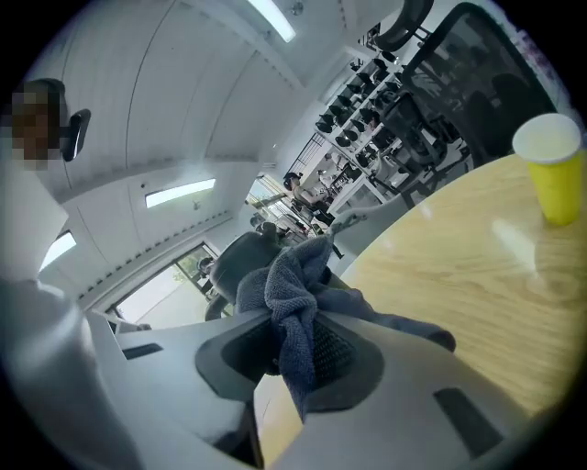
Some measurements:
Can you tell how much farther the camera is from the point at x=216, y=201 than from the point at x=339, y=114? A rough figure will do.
1.4 metres
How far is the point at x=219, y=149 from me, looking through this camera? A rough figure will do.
2.1 metres
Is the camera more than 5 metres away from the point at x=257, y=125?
no
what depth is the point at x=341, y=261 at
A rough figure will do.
1.1 metres
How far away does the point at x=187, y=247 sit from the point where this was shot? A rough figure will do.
2.8 metres
